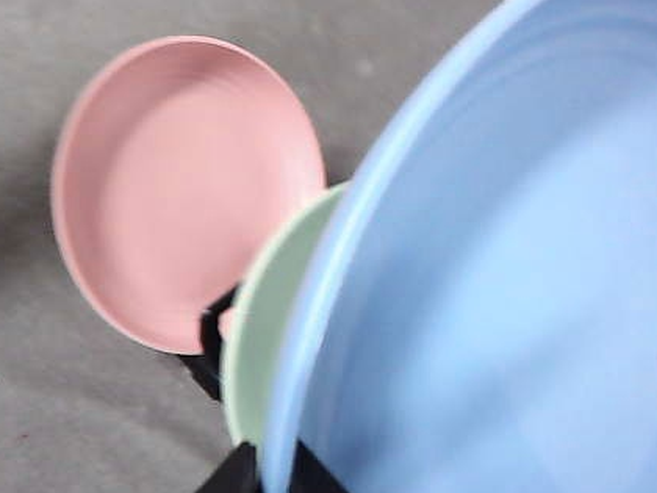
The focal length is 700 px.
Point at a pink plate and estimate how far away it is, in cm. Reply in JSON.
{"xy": [186, 157], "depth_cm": 46.1}
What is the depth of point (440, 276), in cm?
14.5
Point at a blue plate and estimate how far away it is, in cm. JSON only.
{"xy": [516, 367], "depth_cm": 15.6}
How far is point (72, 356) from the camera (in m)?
0.481
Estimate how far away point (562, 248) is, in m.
0.154
